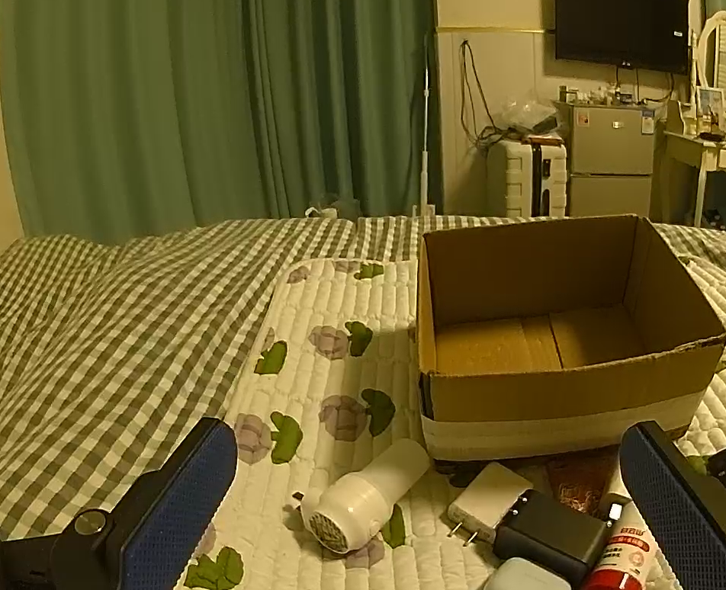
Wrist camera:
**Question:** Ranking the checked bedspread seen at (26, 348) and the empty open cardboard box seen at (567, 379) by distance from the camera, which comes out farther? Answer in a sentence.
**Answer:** Comparing the empty open cardboard box seen at (567, 379) and the checked bedspread seen at (26, 348), the more distant object is the checked bedspread.

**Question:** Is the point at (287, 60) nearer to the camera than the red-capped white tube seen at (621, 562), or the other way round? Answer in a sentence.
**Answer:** Looking at the red-capped white tube seen at (621, 562) and the point at (287, 60), the camera sits closer to the red-capped white tube seen at (621, 562).

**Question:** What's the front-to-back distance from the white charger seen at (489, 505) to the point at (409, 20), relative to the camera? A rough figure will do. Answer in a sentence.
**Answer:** With the white charger seen at (489, 505) set to zero depth, the point at (409, 20) sits at 173 cm.

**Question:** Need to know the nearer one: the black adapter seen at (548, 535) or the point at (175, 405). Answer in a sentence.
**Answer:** Between the point at (175, 405) and the black adapter seen at (548, 535), the nearer to the camera turns out to be the black adapter seen at (548, 535).

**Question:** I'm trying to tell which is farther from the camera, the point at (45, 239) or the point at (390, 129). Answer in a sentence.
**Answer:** Seen from the camera, of the point at (45, 239) and the point at (390, 129) the further one is the point at (390, 129).

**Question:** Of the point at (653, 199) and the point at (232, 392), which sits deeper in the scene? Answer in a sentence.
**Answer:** Of the point at (653, 199) and the point at (232, 392), the more remote from the camera is the point at (653, 199).

